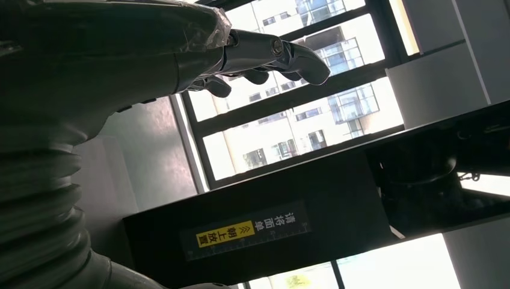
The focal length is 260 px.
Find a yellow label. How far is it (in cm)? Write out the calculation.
Location: (238, 231)
Edges: (197, 241), (253, 227)
Size in pixels = √((253 − 197)² + (241 − 227)²) = 58 px
Actual size ≈ 8.3 cm
Depth = focal length × actual size / size in pixels = 260 × 8.3 / 58 = 37.2 cm
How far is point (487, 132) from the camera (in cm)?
31.0
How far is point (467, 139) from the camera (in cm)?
31.3
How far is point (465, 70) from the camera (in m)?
1.49
